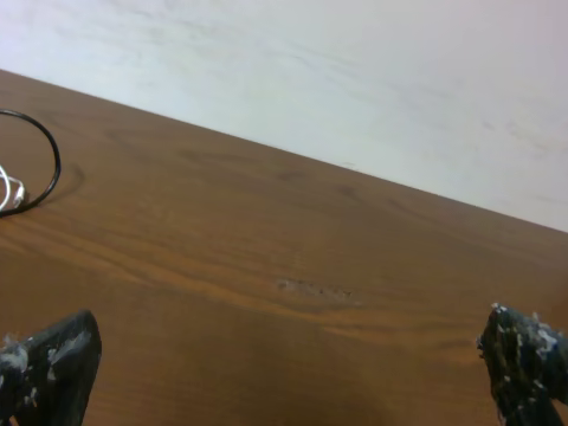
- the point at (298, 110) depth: 22.0 in
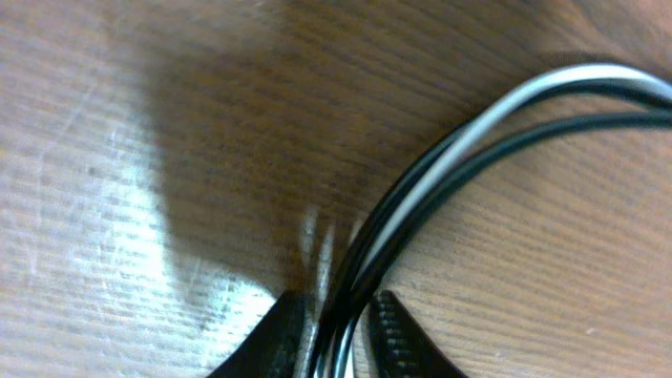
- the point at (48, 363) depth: 3.7 in
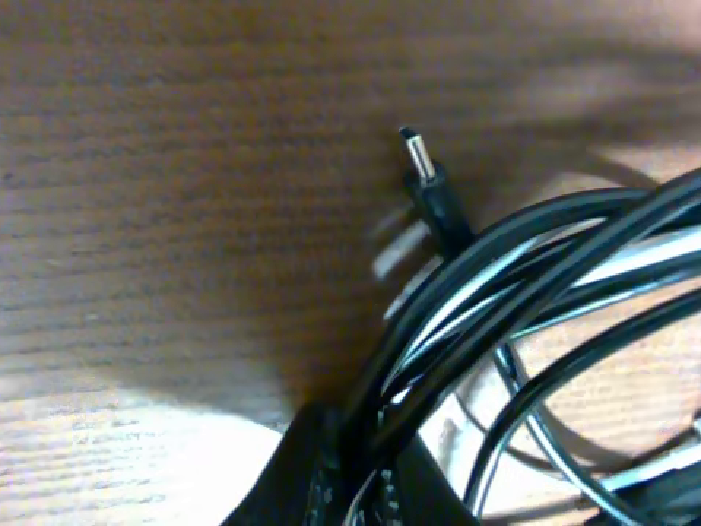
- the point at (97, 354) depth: 3.2 in
